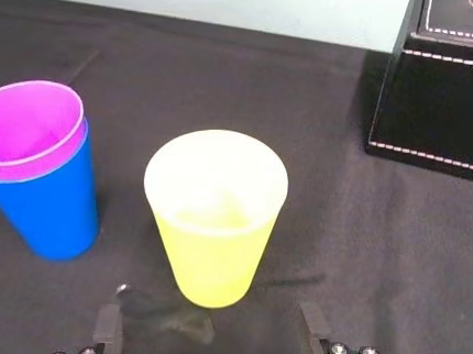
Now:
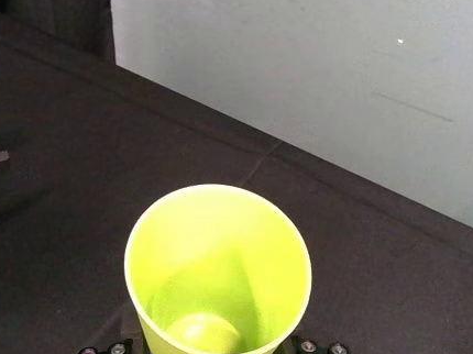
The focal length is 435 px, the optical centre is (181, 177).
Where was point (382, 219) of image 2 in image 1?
[238, 52]
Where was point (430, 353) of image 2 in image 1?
[291, 142]
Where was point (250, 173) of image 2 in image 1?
[104, 43]
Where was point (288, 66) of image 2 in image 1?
out of view
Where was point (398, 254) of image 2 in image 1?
[256, 75]
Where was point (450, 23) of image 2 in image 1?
out of view
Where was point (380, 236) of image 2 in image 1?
[237, 65]
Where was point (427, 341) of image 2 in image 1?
[287, 134]
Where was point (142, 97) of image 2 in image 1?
out of view
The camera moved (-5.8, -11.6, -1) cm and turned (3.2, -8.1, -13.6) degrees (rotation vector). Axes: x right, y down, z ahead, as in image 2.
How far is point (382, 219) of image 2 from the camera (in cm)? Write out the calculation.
Match in image 1: (238, 52)
Lens distortion: small
Corrected for the turn = (238, 52) rotated by (-3.2, 8.1, 13.6) degrees = (326, 99)
Disparity in y = 99 − 219 = -120 px
Pixels from centre = 99 − 177 = -78 px
Depth = (focal length × move down − pixels from centre × move ahead) / disparity = (435 × (-11.6) − (-78) × (-1)) / (-120) = (-5046 − 78) / (-120) = -5124 / (-120) = 42.7 cm
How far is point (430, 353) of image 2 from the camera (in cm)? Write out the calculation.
Match in image 1: (291, 142)
Lens distortion: small
Corrected for the turn = (291, 142) rotated by (-3.2, 8.1, 13.6) degrees = (361, 201)
Disparity in y = 201 − 353 = -152 px
Pixels from centre = 201 − 177 = 24 px
Depth = (focal length × move down − pixels from centre × move ahead) / disparity = (435 × (-11.6) − 24 × (-1)) / (-152) = (-5046 − (-24)) / (-152) = -5022 / (-152) = 33.0 cm
